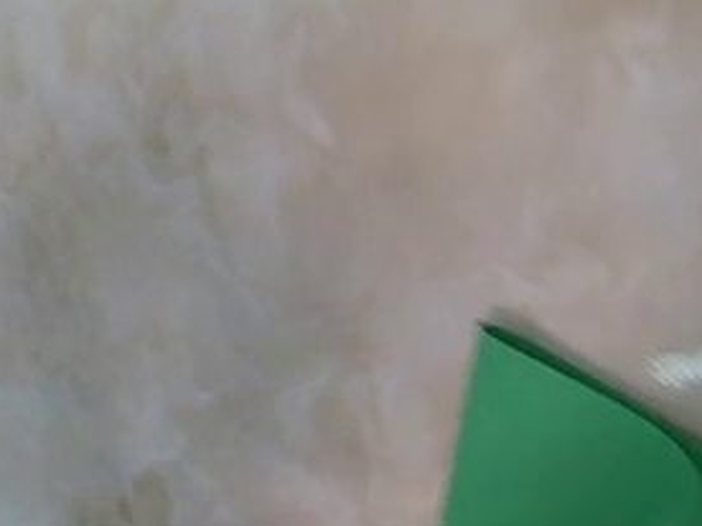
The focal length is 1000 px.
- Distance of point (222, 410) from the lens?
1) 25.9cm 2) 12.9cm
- 1
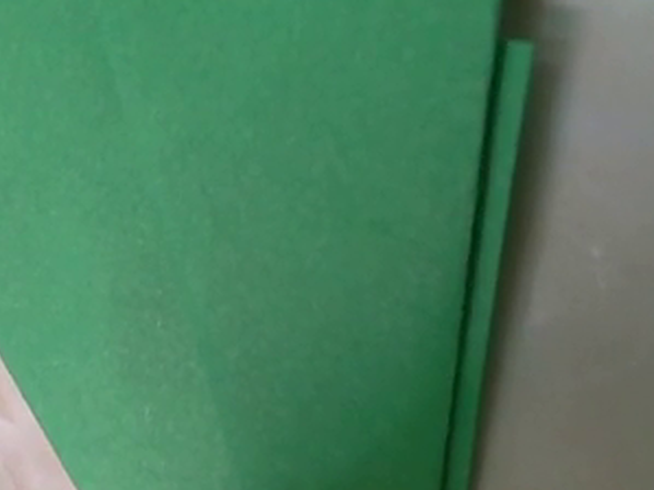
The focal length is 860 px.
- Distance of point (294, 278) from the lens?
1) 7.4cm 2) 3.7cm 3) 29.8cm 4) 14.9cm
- 1
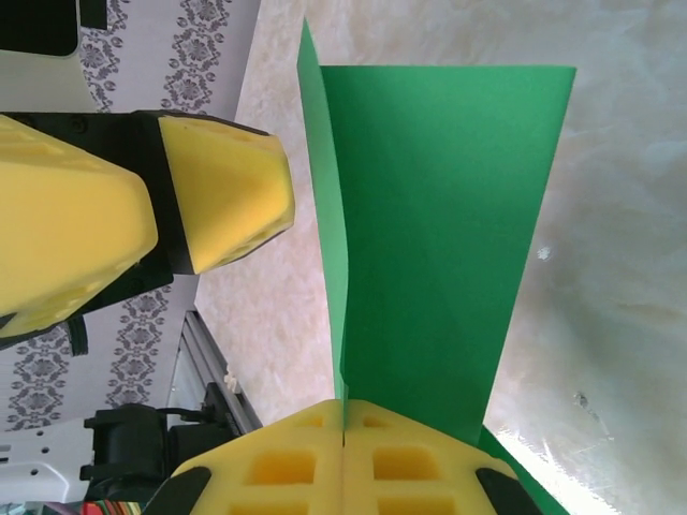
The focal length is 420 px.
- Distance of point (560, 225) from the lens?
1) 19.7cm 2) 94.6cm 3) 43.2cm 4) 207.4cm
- 1
